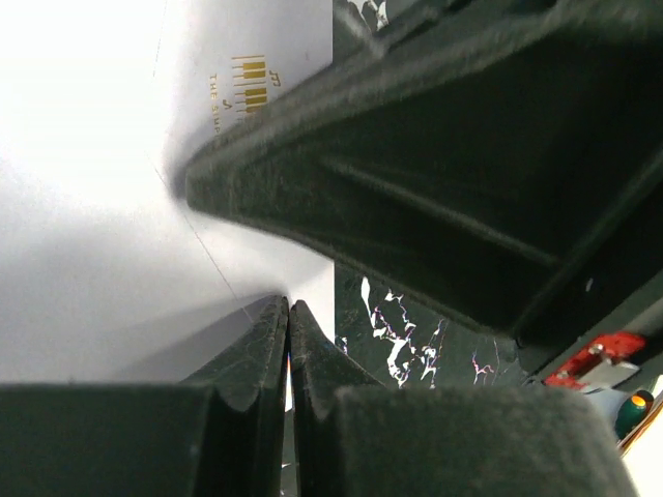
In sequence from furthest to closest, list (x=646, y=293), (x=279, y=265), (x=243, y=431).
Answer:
1. (x=279, y=265)
2. (x=646, y=293)
3. (x=243, y=431)

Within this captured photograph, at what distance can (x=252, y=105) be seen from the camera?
117 mm

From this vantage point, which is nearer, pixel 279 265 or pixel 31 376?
pixel 31 376

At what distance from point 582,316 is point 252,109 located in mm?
89

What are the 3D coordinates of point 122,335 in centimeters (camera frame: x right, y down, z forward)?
(-5.6, 2.3, 11.5)

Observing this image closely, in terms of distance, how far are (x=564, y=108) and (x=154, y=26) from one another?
8.3 cm

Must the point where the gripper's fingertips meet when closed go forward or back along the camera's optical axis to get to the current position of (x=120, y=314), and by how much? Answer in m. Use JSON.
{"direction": "back", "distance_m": 0.036}

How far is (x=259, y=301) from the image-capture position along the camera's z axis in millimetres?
142

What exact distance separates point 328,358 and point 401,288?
0.076 feet

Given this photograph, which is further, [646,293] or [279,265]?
[279,265]

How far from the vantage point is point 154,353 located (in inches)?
4.85

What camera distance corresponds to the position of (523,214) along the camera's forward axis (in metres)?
0.09

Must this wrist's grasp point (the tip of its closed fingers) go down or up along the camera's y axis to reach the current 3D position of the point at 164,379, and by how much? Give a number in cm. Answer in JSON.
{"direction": "down", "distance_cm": 2.0}

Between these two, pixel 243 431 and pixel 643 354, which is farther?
pixel 643 354

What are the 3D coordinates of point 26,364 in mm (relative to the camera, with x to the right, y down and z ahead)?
(-73, 28, 100)

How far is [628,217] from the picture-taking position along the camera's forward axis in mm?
76

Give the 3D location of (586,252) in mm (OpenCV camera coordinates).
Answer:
(44, 1, 81)

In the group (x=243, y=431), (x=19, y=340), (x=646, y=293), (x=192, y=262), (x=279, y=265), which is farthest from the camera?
(x=279, y=265)

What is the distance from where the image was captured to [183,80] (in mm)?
103

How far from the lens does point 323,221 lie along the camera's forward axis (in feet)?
0.34

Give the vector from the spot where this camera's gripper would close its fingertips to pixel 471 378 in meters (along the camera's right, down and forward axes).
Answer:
(0.103, 0.062, 0.139)

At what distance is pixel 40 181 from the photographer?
9.0cm

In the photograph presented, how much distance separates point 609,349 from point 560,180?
3.2cm

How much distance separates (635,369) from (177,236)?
104 millimetres

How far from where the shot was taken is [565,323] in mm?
88

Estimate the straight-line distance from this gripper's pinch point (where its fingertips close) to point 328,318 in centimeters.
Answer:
2.5
